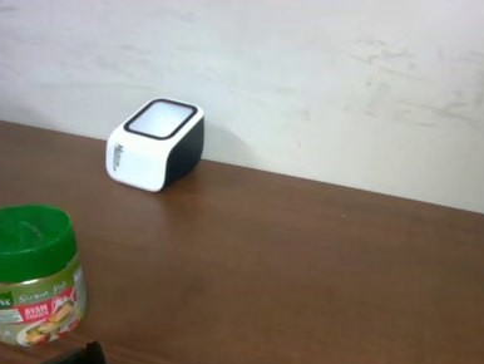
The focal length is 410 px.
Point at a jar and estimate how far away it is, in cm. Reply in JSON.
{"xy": [18, 239], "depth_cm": 26.7}
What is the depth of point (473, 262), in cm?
49.0
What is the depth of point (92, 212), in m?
0.466
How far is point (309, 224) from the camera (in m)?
0.515
